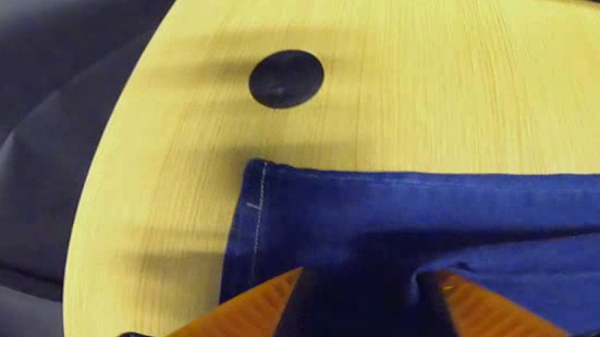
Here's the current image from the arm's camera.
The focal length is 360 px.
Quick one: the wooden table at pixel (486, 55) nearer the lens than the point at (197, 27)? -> Yep.
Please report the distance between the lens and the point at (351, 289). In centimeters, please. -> Its depth is about 16.8 cm.
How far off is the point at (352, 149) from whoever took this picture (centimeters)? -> I'd say 21.5 cm.
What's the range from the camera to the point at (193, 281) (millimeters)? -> 205 mm or so.
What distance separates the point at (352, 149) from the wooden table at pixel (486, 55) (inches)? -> Roughly 5.3 in.
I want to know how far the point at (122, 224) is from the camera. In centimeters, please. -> 22.3 cm.
